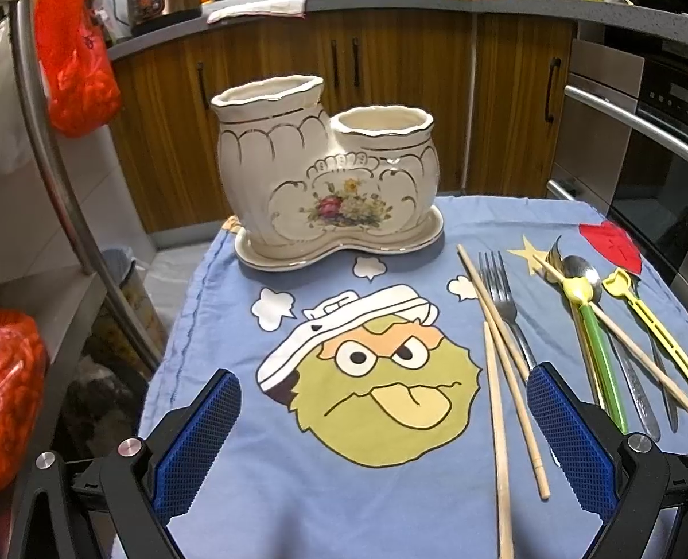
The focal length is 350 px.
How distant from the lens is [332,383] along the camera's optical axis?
22.0 centimetres

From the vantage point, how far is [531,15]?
21.77 inches

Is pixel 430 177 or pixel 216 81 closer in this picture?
pixel 430 177

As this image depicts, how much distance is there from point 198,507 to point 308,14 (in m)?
1.08

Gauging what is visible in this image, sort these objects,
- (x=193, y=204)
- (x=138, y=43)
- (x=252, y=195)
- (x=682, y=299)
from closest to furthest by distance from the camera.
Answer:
1. (x=252, y=195)
2. (x=682, y=299)
3. (x=138, y=43)
4. (x=193, y=204)

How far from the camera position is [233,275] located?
1.000 ft

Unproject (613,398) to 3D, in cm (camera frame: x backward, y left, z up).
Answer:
(-17.0, -17.1, -8.0)

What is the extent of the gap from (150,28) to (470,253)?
3.913 feet

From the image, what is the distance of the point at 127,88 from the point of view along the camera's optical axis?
2.772 feet

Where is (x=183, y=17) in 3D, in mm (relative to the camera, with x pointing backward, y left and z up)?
(-835, 559, 843)

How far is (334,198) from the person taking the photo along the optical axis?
259 millimetres

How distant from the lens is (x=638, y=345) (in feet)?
0.66

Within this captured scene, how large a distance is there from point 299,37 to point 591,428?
1083 millimetres

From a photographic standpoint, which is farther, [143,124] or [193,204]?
[193,204]

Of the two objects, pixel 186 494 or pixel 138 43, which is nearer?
pixel 186 494

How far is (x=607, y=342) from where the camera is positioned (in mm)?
210

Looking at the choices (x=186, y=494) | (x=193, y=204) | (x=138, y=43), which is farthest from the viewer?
(x=193, y=204)

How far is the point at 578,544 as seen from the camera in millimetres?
115

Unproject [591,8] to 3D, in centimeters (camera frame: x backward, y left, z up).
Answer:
(-35.5, -40.7, 47.0)

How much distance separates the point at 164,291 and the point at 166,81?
0.68 meters

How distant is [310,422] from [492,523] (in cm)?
12.0

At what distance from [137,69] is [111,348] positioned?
2.664 ft

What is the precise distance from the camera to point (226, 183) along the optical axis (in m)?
0.25
